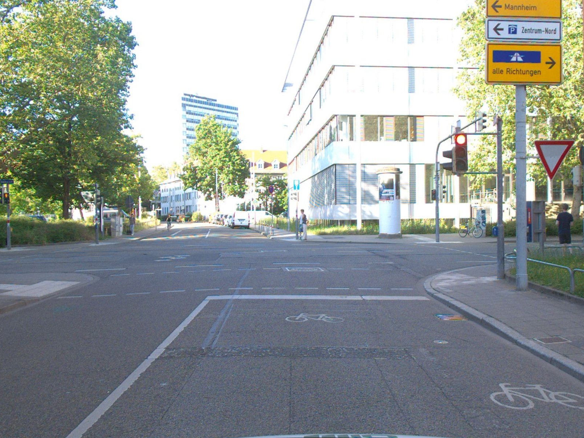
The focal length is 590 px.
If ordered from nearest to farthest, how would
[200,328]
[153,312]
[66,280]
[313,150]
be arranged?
[200,328] < [153,312] < [66,280] < [313,150]

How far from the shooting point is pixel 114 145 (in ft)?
140

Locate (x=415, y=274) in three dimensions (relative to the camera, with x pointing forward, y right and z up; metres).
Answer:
(15.39, 3.25, -1.39)

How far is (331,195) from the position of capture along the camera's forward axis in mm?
49584

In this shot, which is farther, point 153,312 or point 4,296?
point 4,296

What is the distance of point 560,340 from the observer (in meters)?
7.13

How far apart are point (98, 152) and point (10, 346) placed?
32757mm

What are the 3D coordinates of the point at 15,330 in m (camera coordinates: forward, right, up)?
(8.98, -4.10, -1.58)

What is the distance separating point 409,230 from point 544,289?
2962cm

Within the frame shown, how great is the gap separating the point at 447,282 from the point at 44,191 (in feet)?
138

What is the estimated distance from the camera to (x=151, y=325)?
8730 millimetres

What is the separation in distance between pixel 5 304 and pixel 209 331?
5228 mm

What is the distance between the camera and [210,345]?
7.17m

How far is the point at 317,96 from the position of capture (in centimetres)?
5737

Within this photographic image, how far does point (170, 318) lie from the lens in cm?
921

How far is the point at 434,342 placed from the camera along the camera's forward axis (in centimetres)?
736

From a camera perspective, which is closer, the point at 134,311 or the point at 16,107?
the point at 134,311

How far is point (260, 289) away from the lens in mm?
12344

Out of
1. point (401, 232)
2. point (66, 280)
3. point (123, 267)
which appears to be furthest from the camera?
point (401, 232)

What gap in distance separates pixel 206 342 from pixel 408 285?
6911 millimetres

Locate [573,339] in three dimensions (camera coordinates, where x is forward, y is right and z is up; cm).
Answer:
(713, 347, -142)

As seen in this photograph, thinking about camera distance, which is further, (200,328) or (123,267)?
(123,267)

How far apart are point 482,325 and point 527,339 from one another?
1.32m
